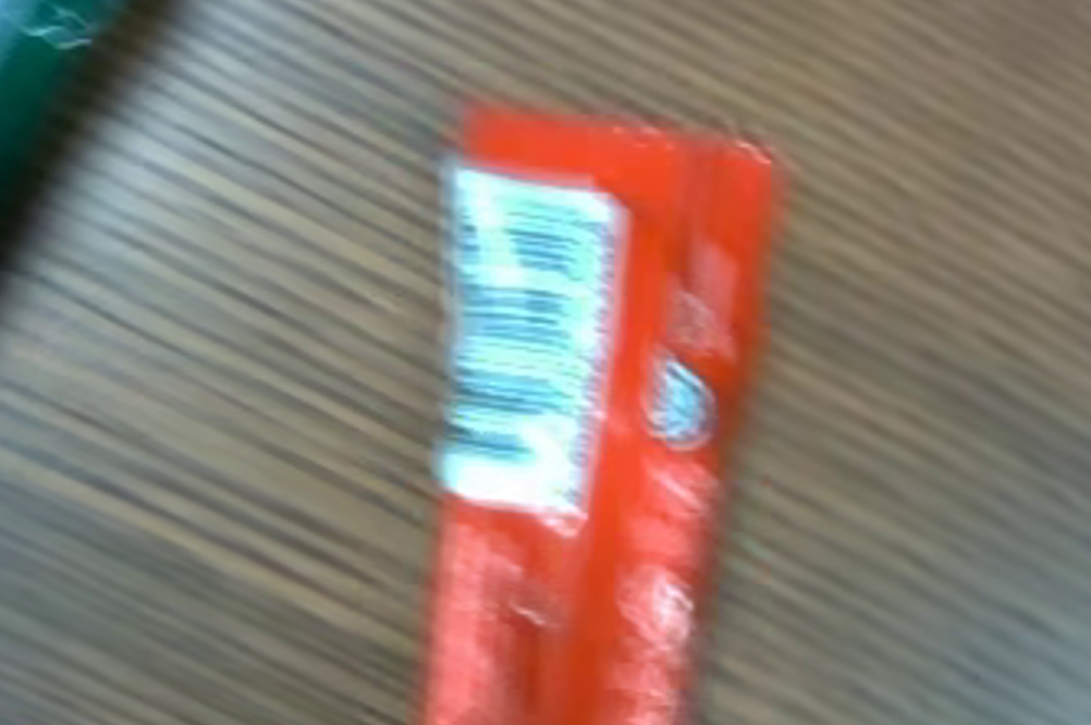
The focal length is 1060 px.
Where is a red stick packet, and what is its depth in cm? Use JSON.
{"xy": [609, 233], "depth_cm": 11.0}
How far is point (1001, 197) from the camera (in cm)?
11.4
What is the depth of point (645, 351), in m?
0.111
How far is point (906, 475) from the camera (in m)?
0.118
